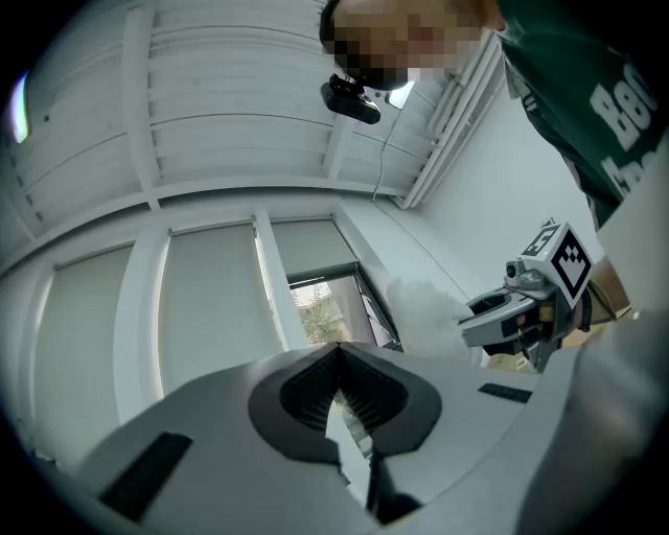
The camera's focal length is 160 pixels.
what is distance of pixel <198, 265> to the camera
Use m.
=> 0.879 metres
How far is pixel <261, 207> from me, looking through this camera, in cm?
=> 119.5 centimetres
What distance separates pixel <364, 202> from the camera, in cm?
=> 172.1 centimetres
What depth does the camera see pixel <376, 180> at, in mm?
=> 1787 millimetres
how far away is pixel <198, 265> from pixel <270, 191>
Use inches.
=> 34.1 inches
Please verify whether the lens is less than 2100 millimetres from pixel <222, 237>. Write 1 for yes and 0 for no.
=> 1
